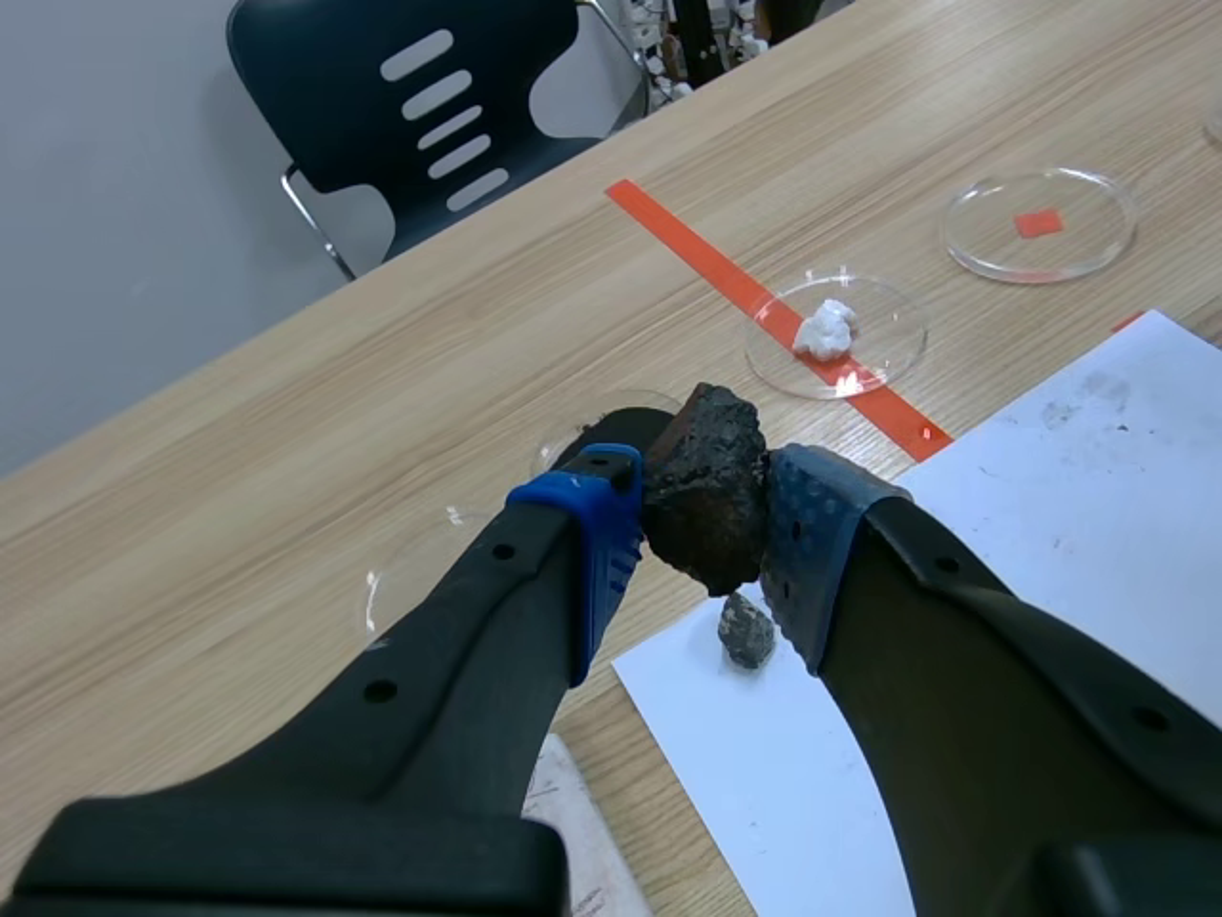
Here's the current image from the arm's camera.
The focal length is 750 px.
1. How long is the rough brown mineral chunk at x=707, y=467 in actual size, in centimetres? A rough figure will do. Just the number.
3
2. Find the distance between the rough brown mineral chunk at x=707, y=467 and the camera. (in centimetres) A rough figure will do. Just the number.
13
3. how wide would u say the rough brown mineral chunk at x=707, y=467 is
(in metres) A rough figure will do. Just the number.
0.02
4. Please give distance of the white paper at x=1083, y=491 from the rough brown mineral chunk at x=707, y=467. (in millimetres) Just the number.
248
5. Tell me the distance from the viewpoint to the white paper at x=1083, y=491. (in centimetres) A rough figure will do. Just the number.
30
